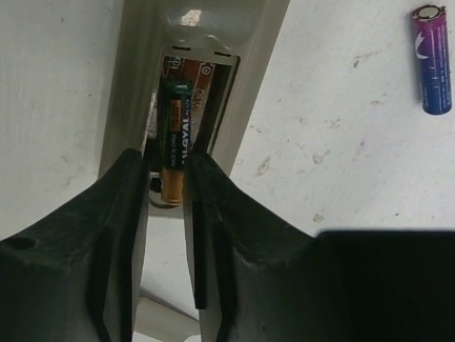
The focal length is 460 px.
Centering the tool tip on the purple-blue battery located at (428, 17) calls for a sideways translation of 9 centimetres right.
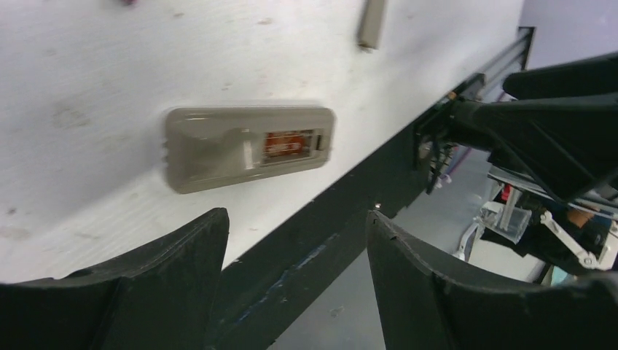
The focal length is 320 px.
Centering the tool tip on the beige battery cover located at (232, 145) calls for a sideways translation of 4 centimetres left.
